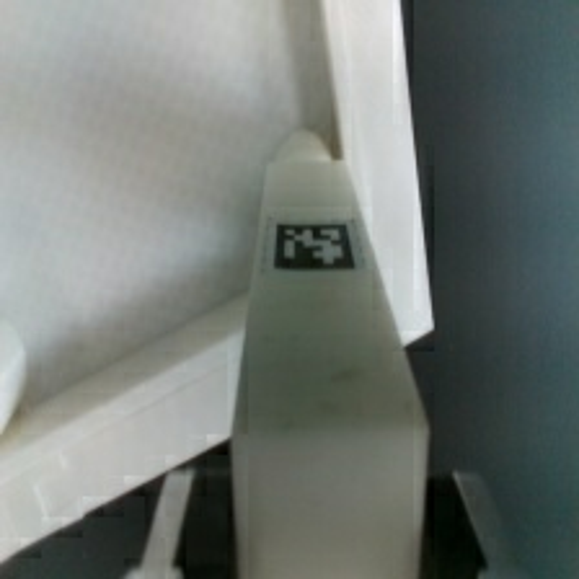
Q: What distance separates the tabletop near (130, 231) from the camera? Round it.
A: 19 centimetres
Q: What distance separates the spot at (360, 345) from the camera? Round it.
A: 8 centimetres
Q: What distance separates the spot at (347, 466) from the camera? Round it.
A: 7 centimetres
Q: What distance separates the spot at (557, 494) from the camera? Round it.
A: 24 centimetres
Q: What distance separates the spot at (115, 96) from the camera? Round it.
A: 18 centimetres
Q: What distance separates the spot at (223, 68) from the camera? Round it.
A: 18 centimetres
